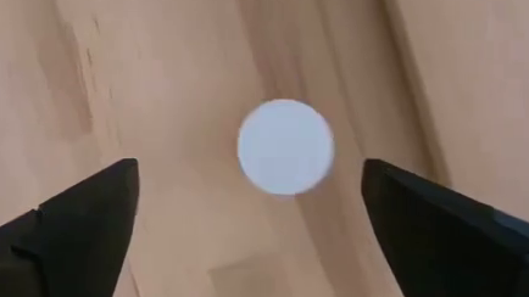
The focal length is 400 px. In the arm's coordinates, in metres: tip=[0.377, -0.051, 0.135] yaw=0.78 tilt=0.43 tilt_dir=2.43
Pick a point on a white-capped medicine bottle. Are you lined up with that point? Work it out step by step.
White-capped medicine bottle: pixel (285, 147)
Going straight down, the gripper lands at: (246, 157)
Gap right in the picture ≈ 0.018 m
Gap up in the picture ≈ 0.004 m
Picture right, in the arm's axes = (cos(yaw), sin(yaw)) = (cos(0.78), sin(0.78)) = (0.711, 0.703)
Picture up, in the arm's axes = (-sin(yaw), cos(yaw)) = (-0.703, 0.711)
Move = gap right * picture right + gap up * picture up = 0.018 * (0.711, 0.703) + 0.004 * (-0.703, 0.711) = (0.010, 0.015) m
New position = tip + move = (0.377, -0.051) + (0.010, 0.015) = (0.387, -0.036) m
Length of the move = sqrt(0.010^2 + 0.015^2) = 0.018 m
Lined up (within 0.02 m)? 0.018 < 0.02, so yes
